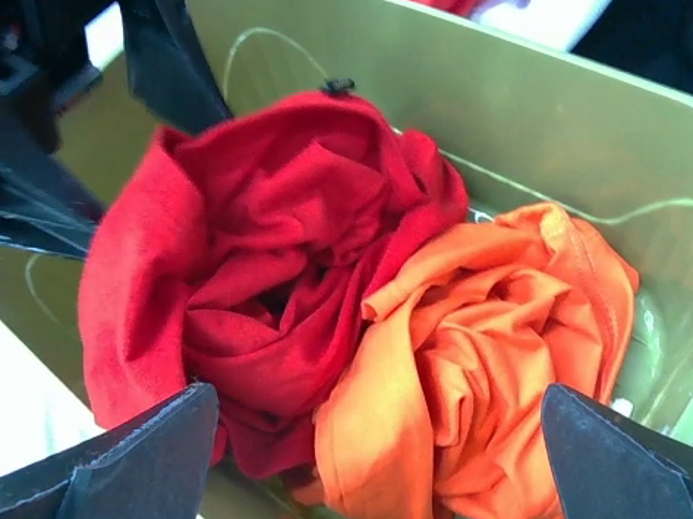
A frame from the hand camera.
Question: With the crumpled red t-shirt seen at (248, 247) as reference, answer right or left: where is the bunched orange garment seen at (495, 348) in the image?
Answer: right

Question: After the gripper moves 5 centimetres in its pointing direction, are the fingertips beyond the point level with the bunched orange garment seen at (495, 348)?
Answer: no

